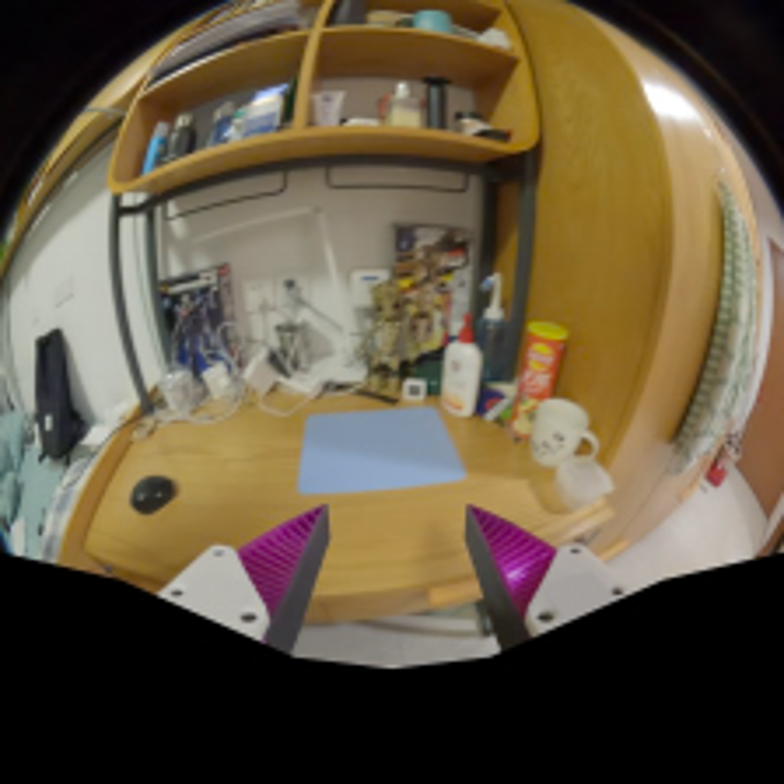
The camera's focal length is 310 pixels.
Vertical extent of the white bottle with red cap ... 14.6 centimetres.
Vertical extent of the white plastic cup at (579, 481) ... 4.3 centimetres.
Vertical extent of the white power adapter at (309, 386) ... 3.9 centimetres.
